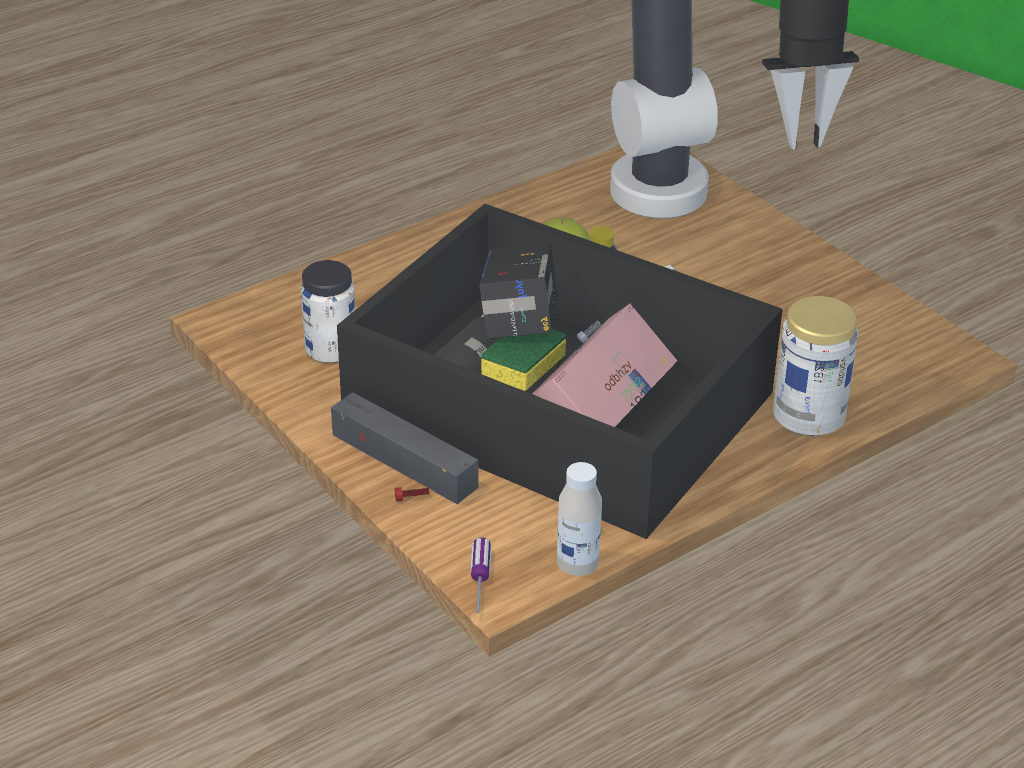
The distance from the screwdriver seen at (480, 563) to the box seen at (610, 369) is 0.30 m.
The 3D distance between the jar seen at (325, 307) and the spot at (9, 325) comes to 1.72 m.
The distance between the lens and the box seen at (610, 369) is 2.12 m.
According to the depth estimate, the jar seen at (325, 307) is 2.18 m from the camera.
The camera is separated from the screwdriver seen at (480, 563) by 1.94 m.
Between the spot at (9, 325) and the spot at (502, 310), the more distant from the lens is the spot at (9, 325).
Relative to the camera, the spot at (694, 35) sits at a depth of 4.71 m.
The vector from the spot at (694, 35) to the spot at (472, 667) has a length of 2.21 m.
